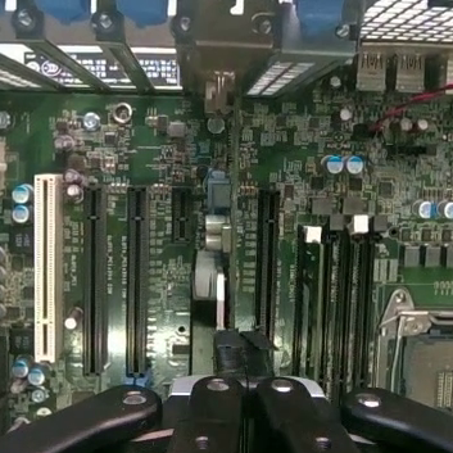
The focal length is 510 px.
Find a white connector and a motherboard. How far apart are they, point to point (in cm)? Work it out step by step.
White connector: at (48, 208), depth ≈ 22.6 cm
Motherboard: at (374, 243), depth ≈ 24.0 cm
Gap in the image plane ≈ 15.1 cm
Depth gap = 24.0 − 22.6 = 1.4 cm
Straight-line distance = √(gap in the image plane² + depth gap²) = √(15.1² + 1.4²) = 15.2 cm
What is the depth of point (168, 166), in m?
0.240
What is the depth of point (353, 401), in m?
0.103
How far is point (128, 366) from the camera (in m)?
0.241
